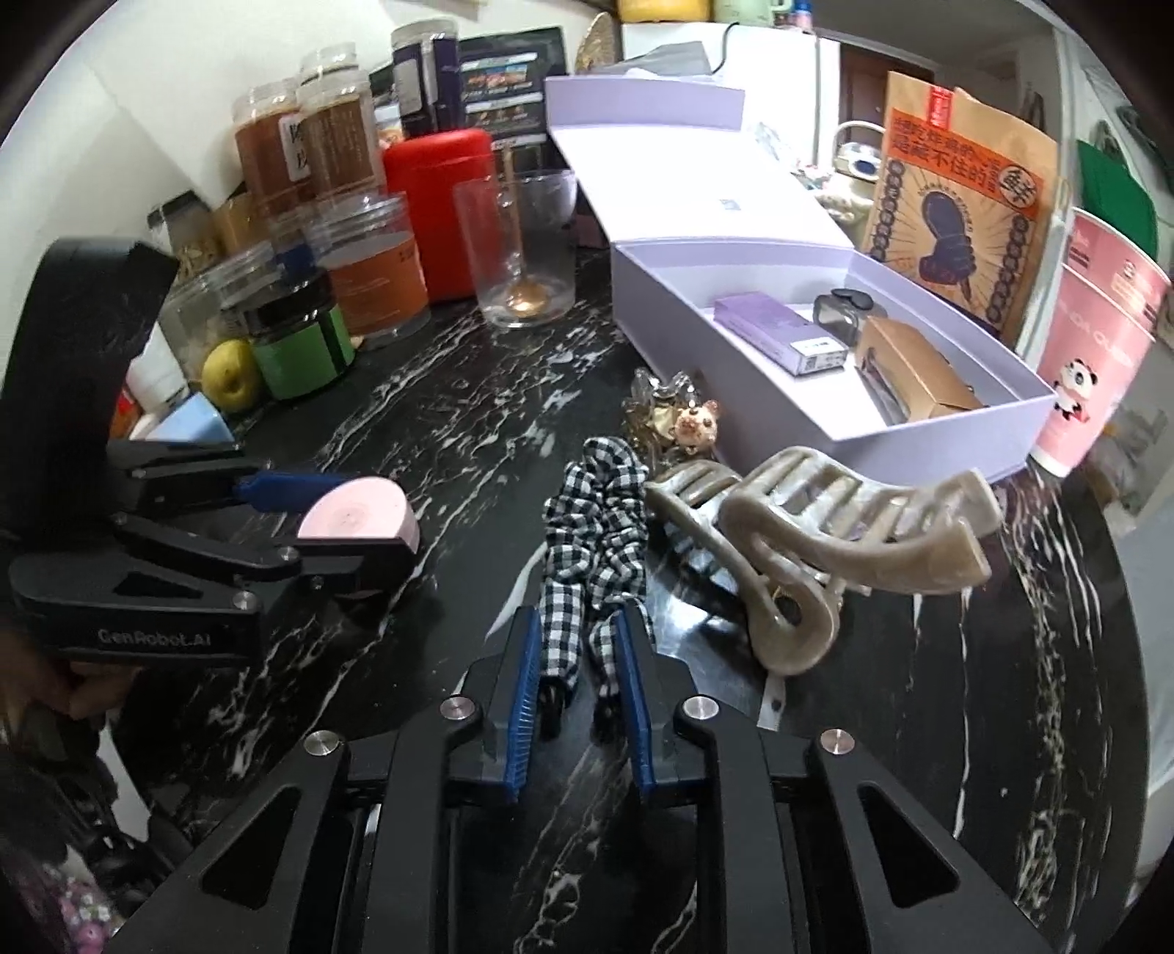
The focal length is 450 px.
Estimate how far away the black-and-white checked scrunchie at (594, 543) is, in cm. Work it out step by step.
True size: about 3.2 cm
Edge pixels: (542, 586), (645, 591)
Size in pixels = sqrt((645 - 542)^2 + (591 - 586)^2) = 103 px
Distance = focal length * true size / size in pixels = 450 * 3.2 / 103 = 14.0 cm
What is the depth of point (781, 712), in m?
0.121
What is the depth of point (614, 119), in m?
0.335
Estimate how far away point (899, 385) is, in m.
0.195
